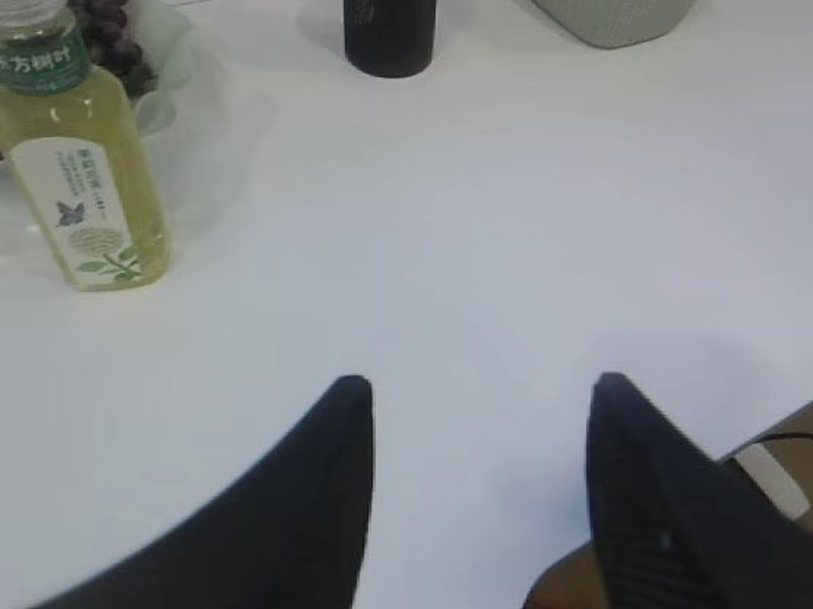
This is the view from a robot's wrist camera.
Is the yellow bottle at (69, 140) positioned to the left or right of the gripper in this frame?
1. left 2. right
1

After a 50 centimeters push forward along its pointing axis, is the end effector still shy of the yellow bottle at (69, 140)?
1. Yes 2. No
2

